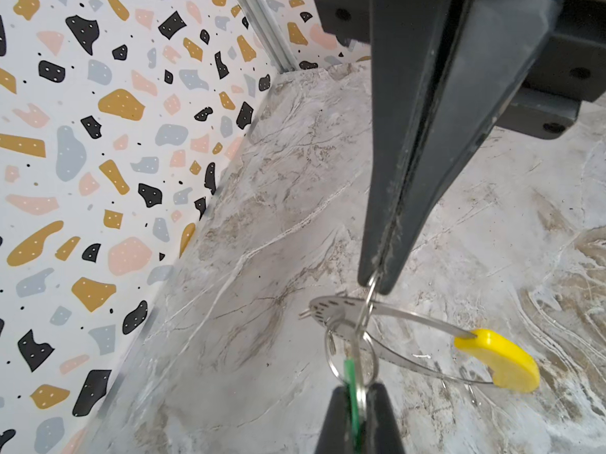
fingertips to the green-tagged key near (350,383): Right by 0.0 centimeters, up by 1.0 centimeters and forward by 0.0 centimeters
